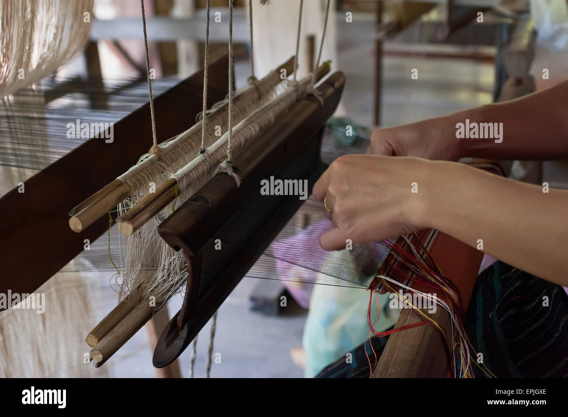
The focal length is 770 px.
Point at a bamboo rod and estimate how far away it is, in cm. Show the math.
Location: (120, 189)
Edges: (69, 225), (294, 58)
Size in the image = sqrt((294 - 69)^2 + (225 - 58)^2) = 280 px
Physical size: about 30.0 cm
Depth = focal length * physical size / size in the image = 770 * 30.0 / 280 = 82.5 cm
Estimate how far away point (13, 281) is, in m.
0.985
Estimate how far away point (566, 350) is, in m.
1.021
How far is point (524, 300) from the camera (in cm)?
108.1
